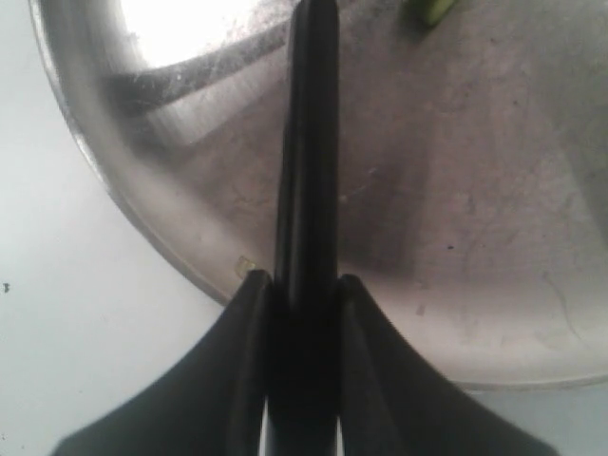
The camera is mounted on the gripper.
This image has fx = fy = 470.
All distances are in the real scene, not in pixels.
Q: Can you estimate how far the point at (x=379, y=137) is from the point at (x=310, y=437)? Reply in plain English.
A: Somewhere around 82 mm.
Q: Which would the camera see as farther away: the point at (x=486, y=136) or the point at (x=418, y=393)? Reply in plain English.
A: My answer is the point at (x=486, y=136).
Q: the depth at the point at (x=499, y=378)? Reply in plain English.
A: Close to 131 mm.
Q: Along the viewing direction, how far away is the point at (x=310, y=437)? Reply in plain English.
A: The depth is 104 mm.
